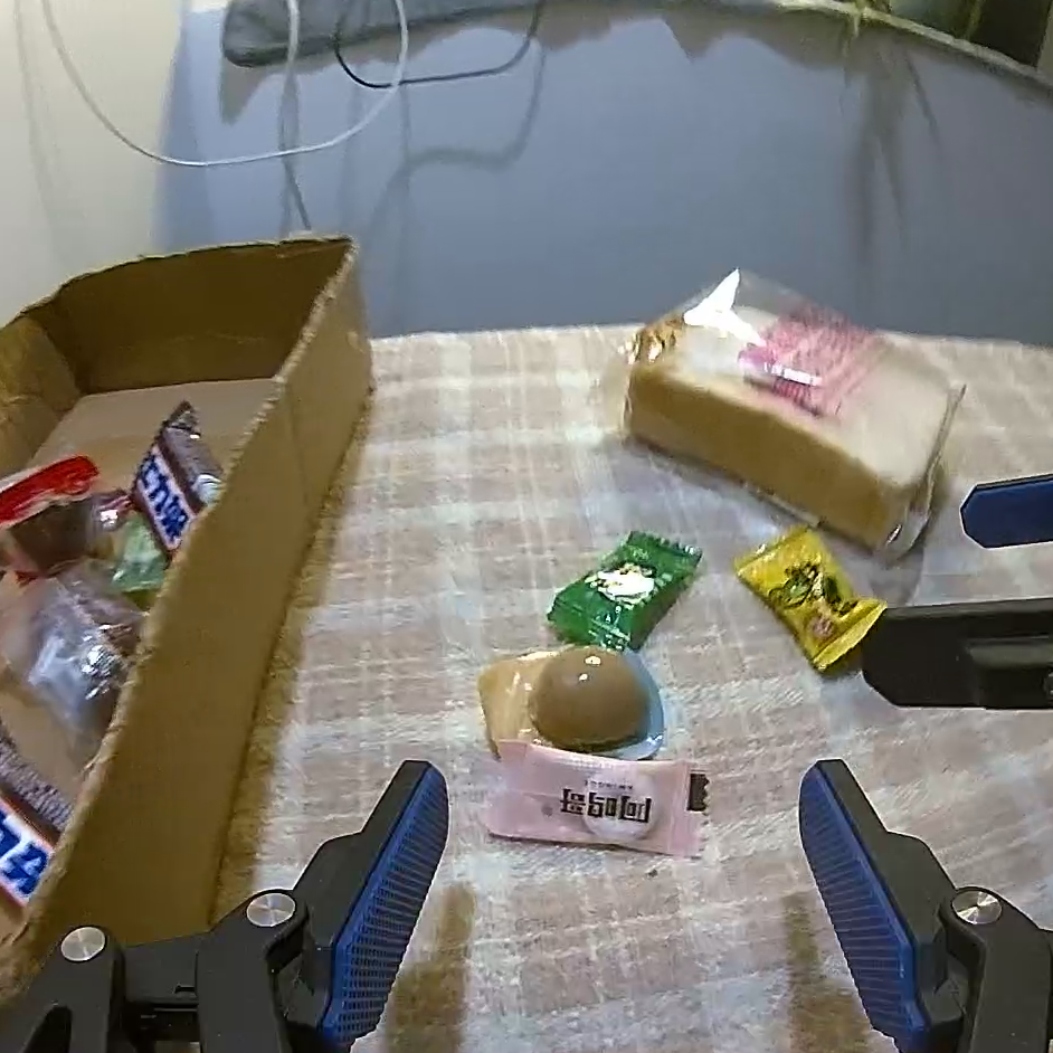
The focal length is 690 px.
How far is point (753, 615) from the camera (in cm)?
19.9
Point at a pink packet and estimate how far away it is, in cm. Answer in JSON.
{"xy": [566, 797], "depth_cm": 14.9}
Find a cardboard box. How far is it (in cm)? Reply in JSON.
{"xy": [255, 333], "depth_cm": 24.3}
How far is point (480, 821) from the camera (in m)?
0.150
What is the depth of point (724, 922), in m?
0.138
